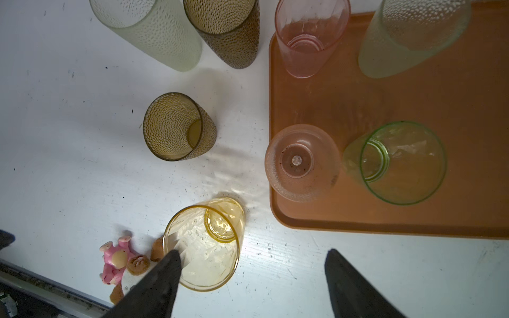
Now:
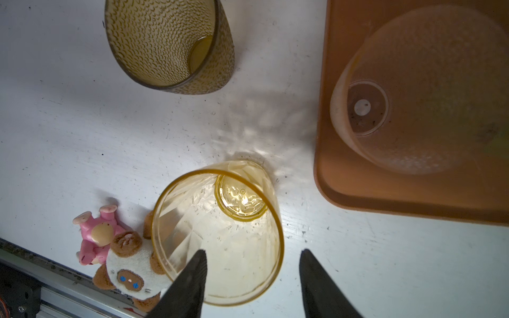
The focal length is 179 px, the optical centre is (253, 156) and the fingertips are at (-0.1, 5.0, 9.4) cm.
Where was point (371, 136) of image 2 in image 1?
[303, 178]
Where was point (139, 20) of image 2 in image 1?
[160, 120]
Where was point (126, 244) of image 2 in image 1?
[139, 264]
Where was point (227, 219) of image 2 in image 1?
[213, 241]
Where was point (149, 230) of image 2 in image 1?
[157, 252]
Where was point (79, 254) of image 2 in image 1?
[101, 275]
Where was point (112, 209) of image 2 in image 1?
[127, 239]
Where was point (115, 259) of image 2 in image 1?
[129, 277]
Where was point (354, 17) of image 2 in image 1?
[286, 108]
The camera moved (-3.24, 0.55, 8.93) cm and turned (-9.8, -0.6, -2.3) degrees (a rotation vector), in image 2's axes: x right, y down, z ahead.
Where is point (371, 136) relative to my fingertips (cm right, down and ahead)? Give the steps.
Same point in image 1: (303, 178)
Lens distortion: small
With the camera's turn undone = (303, 178) rotated by (9.8, 0.6, 2.3) degrees = (304, 149)
Shift in x = 304 - 371 = -67 px
Pixels from centre = 304 - 253 = 51 px
Depth = (focal length * move right - pixels from centre * move ahead) / shift = (179 * (-3.24) - 51 * 8.93) / (-67) = (-579.96 - 455.43) / (-67) = -1035.39 / (-67) = 15.5 cm
Right of the camera = (x - centre x) * depth / focal length = (371 - 253) * 15.5 / 179 = 10.2 cm
Down from the camera = (y - centre y) * depth / focal length = (136 - 156) * 15.5 / 179 = -1.7 cm
From the fingertips = (right, down, depth) - fingertips = (10.2, -1.7, 15.5) - (-0.1, 5.0, 9.4) = (10.3, -6.7, 6.1) cm
Between the fingers? no
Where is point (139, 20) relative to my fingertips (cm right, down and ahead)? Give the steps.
Same point in image 1: (160, 120)
Lens distortion: small
With the camera's turn undone = (160, 120) rotated by (9.8, 0.6, 2.3) degrees = (160, 83)
Shift in y = 83 - 20 = 63 px
Pixels from centre = 83 - 156 = -73 px
Depth = (focal length * move down - pixels from centre * move ahead) / shift = (179 * 0.55 - (-73) * 8.93) / 63 = (98.45 - (-651.89)) / 63 = 750.34 / 63 = 11.9 cm
Right of the camera: about -7.6 cm
Down from the camera: about -8.5 cm
From the fingertips = (right, down, depth) - fingertips = (-7.6, -8.5, 11.9) - (-0.1, 5.0, 9.4) = (-7.5, -13.5, 2.5) cm
Between the fingers? no
